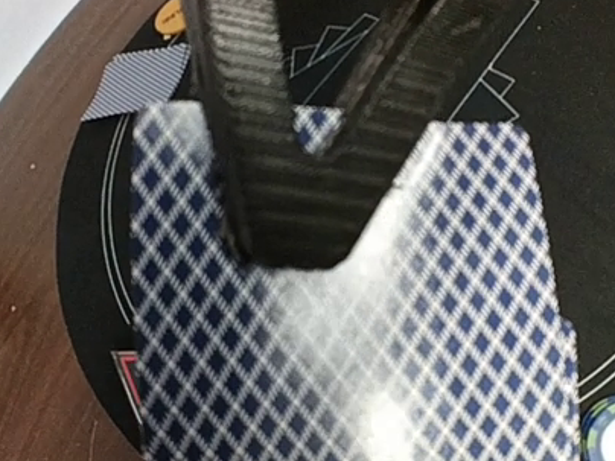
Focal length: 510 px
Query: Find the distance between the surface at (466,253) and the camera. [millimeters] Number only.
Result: 69
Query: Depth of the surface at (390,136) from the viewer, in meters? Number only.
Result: 0.068
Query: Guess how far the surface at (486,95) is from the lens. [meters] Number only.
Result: 0.275
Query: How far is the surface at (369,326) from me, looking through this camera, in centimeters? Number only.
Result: 6.7
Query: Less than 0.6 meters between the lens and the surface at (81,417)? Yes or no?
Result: Yes
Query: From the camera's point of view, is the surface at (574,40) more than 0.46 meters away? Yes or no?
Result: No
